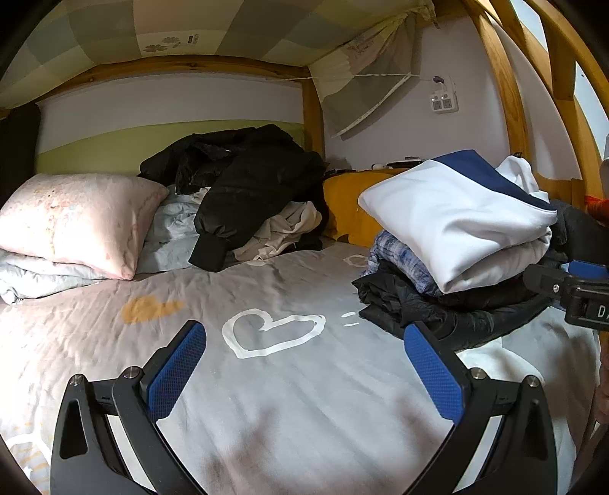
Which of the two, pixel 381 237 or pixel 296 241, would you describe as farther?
pixel 296 241

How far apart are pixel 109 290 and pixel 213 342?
372 mm

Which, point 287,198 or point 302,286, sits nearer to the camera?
point 302,286

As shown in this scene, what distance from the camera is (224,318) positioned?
32.8 centimetres

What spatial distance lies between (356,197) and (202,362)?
25.83 inches

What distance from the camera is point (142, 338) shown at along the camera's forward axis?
10.18 inches

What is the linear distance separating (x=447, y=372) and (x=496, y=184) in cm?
23.3

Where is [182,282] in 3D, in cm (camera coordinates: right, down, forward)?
(-27.5, 6.5, 48.1)

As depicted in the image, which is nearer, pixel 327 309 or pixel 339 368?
pixel 339 368

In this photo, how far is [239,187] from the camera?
61.5 cm

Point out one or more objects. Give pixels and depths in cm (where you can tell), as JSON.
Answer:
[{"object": "pink pillow", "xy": [76, 220]}, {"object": "bed", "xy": [289, 380], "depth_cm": 20.0}, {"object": "cream garment", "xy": [286, 232], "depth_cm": 68.5}, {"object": "black jacket", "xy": [247, 182], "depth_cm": 63.6}]

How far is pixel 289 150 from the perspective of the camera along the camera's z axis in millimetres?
805

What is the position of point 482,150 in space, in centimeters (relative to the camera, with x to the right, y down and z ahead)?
(56.5, -32.5, 51.8)

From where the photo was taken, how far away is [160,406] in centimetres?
5.8

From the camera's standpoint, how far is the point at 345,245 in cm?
74.1

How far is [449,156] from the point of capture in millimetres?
257

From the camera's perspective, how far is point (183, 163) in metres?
0.71

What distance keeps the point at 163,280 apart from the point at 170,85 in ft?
3.04
